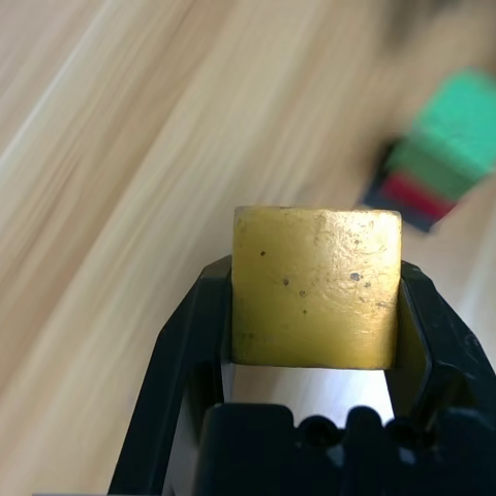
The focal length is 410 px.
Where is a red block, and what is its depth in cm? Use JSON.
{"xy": [402, 188], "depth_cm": 22.6}
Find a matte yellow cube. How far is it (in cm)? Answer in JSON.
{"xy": [315, 273], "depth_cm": 9.7}
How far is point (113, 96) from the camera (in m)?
0.267
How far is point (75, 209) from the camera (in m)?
0.251
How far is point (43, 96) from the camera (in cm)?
26.9
